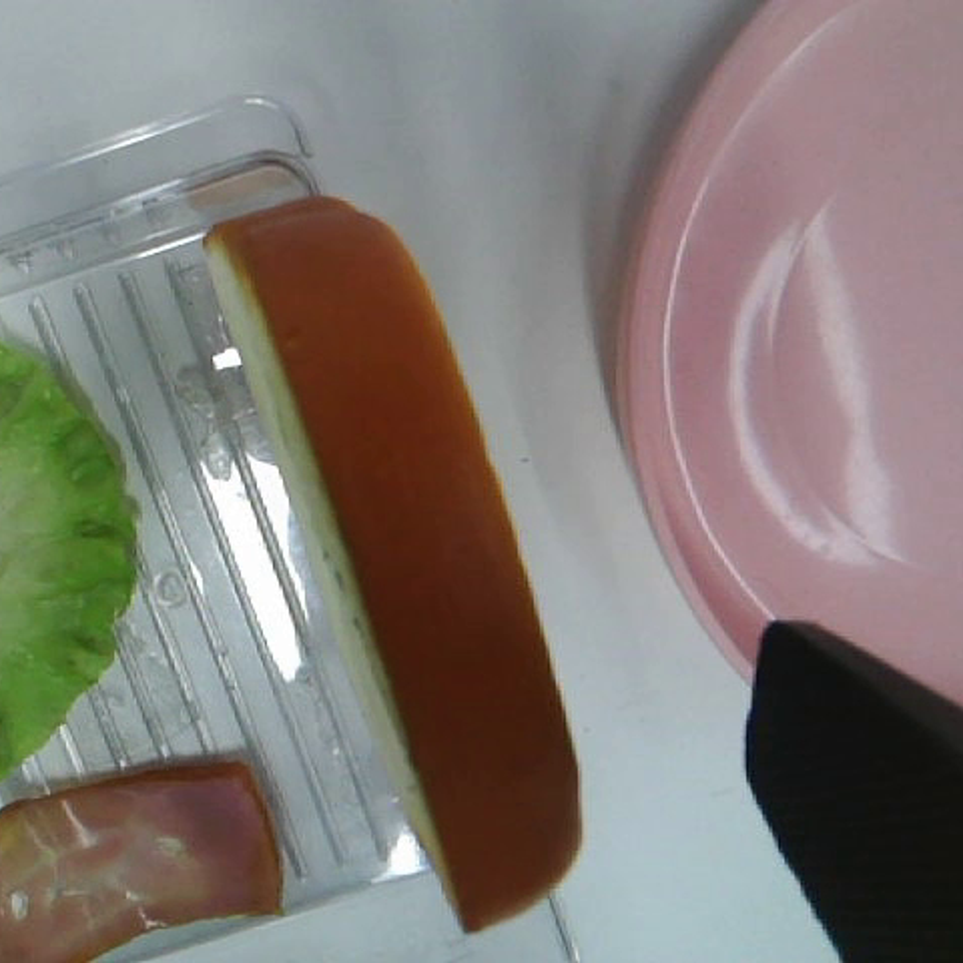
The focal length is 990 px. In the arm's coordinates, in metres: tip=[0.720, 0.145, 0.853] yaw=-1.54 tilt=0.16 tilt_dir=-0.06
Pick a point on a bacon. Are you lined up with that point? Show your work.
Bacon: pixel (77, 871)
Where the gripper would land: (334, 466)
Offset right in the picture ≈ -0.063 m
Offset up in the picture ≈ -0.103 m
Picture right, in the arm's axes = (cos(yaw), sin(yaw)) = (cos(-1.54), sin(-1.54)) = (0.031, -1.000)
Picture up, in the arm's axes = (-sin(yaw), cos(yaw)) = (1.000, 0.031)
Move = offset right · picture right + offset up · picture up = -0.063 · (0.031, -1.000) + (-0.103) · (1.000, 0.031) = (-0.105, 0.060) m
Target = tip + move = (0.720, 0.145) + (-0.105, 0.060) = (0.615, 0.205) m
Length of the move = √((-0.105)² + 0.060²) = 0.121 m
Lined up (within 0.02 m)? 0.121 ≥ 0.02, so no
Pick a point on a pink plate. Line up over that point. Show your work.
Pink plate: pixel (807, 386)
Where the gripper would land: (334, 466)
Offset right in the picture ≈ 0.113 m
Offset up in the picture ≈ 0.022 m
Picture right, in the arm's axes = (cos(yaw), sin(yaw)) = (cos(-1.54), sin(-1.54)) = (0.031, -1.000)
Picture up, in the arm's axes = (-sin(yaw), cos(yaw)) = (1.000, 0.031)
Move = offset right · picture right + offset up · picture up = 0.113 · (0.031, -1.000) + 0.022 · (1.000, 0.031) = (0.026, -0.112) m
Target = tip + move = (0.720, 0.145) + (0.026, -0.112) = (0.746, 0.033) m
Length of the move = √(0.026² + (-0.112)²) = 0.115 m
Lined up already (within 0.02 m)? 0.115 ≥ 0.02, so no
